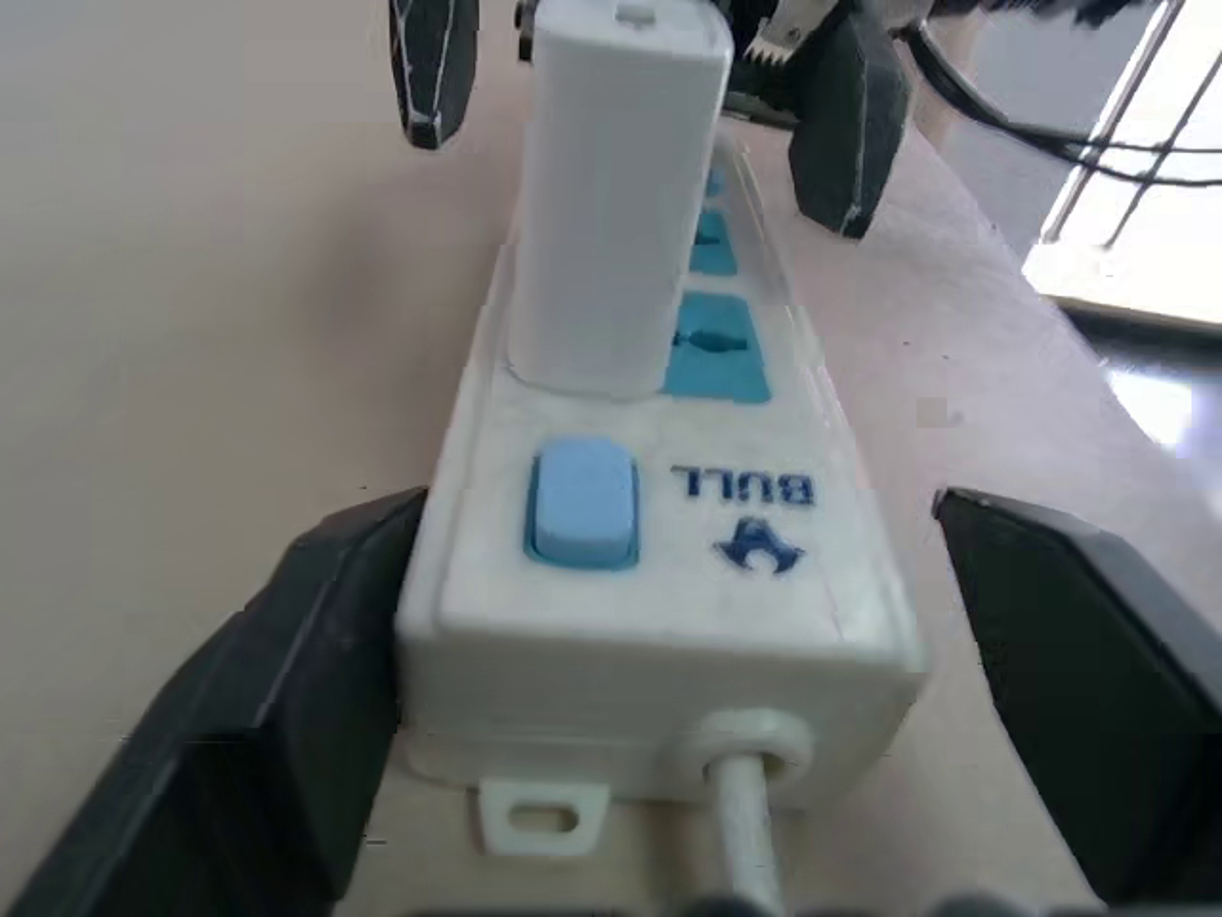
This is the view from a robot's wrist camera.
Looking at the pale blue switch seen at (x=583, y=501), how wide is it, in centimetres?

1.3 cm

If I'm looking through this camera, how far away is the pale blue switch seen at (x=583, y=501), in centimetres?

8.7 cm

